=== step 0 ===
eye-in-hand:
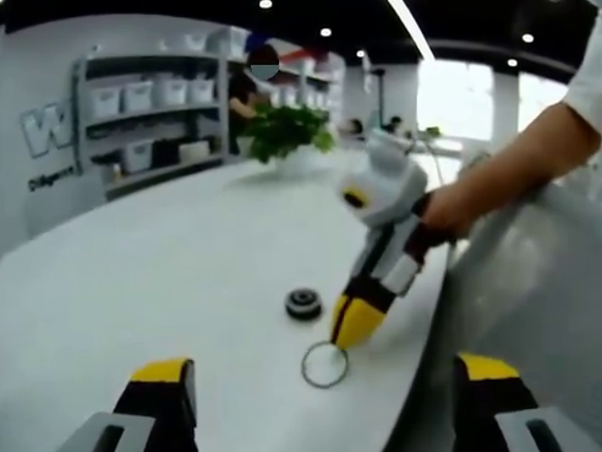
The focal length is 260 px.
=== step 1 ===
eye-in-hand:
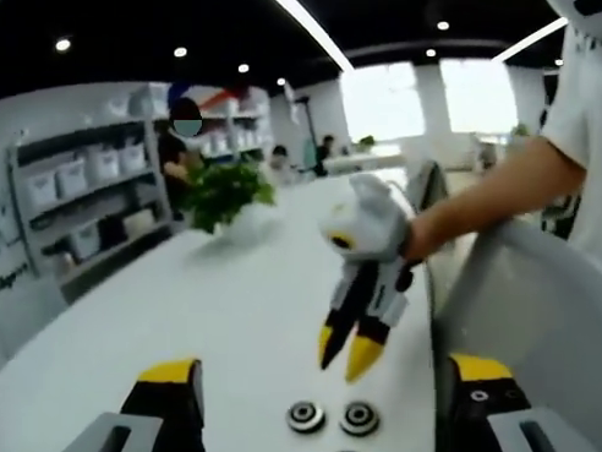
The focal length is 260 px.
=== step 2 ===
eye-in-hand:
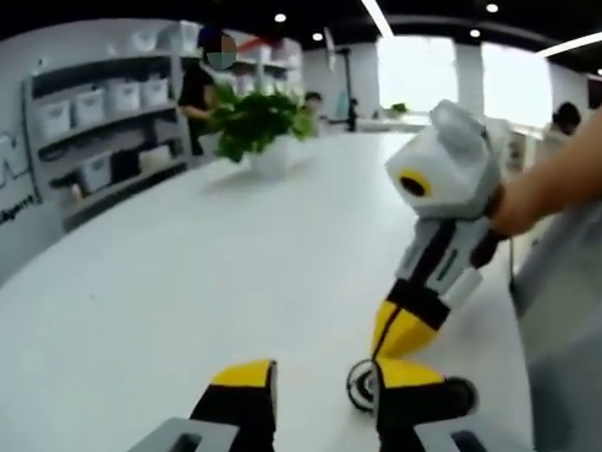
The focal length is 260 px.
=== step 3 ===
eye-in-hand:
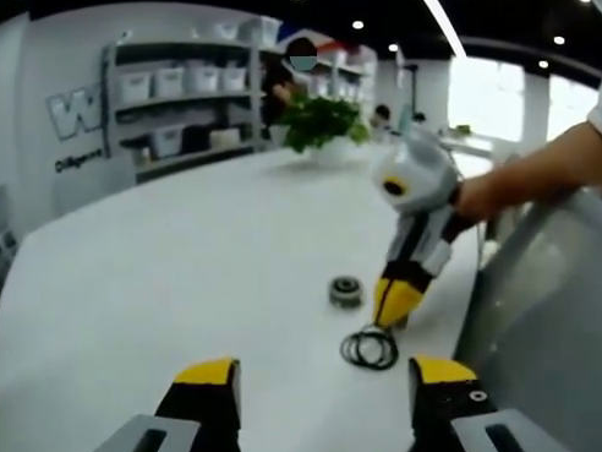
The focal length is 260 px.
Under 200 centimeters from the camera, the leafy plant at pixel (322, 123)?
Yes.

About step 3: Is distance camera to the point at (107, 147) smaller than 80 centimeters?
No.

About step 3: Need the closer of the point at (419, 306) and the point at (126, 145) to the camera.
The point at (419, 306).

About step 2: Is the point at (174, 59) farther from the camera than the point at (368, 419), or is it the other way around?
The point at (174, 59).

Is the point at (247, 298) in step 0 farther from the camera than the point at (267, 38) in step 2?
No.

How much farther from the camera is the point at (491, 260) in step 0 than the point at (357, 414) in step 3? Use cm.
9.2 centimeters.

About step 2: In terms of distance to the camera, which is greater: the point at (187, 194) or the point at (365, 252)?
The point at (187, 194).

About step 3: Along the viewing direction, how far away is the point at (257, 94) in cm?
233.6 centimeters.

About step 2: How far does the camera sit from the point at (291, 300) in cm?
29.1 centimeters.

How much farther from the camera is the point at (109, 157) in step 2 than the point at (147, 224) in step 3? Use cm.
118.6 centimeters.

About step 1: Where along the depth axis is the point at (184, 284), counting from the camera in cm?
68.7 centimeters.

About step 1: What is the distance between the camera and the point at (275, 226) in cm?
102.3 centimeters.

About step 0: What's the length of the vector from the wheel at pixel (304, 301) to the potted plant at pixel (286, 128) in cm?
72.4 centimeters.

